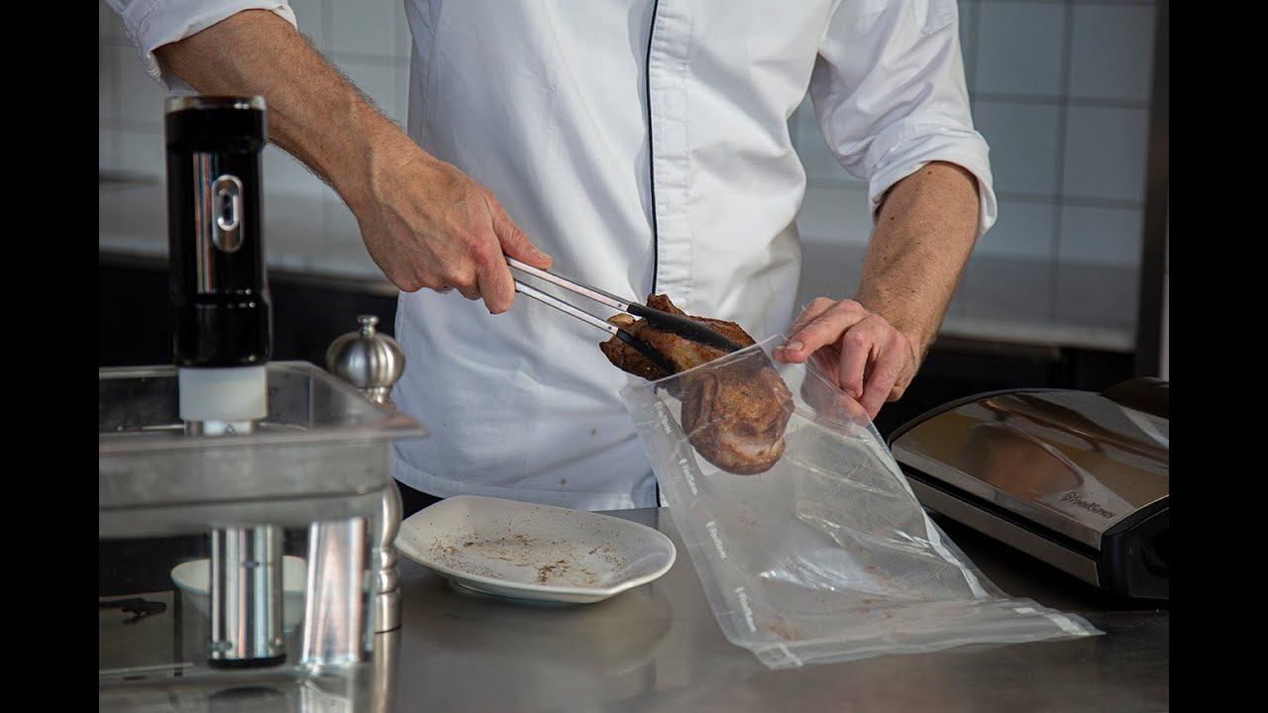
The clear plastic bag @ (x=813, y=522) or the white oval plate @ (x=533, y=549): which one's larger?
The clear plastic bag.

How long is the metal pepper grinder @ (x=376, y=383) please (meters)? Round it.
Approx. 0.2 m.

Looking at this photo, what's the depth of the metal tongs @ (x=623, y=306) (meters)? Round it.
Approx. 1.5 m.

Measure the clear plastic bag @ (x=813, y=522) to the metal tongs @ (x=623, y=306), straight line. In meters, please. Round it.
Approx. 0.2 m.

